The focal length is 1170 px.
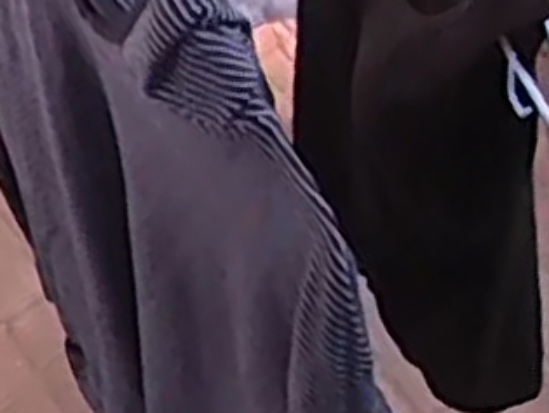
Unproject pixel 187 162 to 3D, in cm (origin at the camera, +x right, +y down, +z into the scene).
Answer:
(-4.6, -2.3, 62.0)

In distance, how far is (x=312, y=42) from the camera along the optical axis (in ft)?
2.850

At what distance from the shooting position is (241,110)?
1.768 feet

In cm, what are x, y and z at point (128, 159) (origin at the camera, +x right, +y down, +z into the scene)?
(-8.7, -2.8, 69.4)

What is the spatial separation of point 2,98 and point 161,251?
187mm

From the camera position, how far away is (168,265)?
2.453 ft

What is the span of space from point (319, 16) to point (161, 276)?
0.228 m

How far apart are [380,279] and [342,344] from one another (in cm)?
35.8

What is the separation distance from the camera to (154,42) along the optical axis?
1.792 feet

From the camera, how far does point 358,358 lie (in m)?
0.618

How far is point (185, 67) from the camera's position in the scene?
0.544m

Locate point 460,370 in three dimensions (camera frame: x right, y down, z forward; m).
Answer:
(0.150, 0.132, 0.939)

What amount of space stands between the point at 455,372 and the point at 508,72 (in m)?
0.387

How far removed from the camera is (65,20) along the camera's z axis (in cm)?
65.7

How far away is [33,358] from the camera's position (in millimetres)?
1588

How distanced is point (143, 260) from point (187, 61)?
0.250 m

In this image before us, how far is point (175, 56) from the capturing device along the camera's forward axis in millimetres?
544
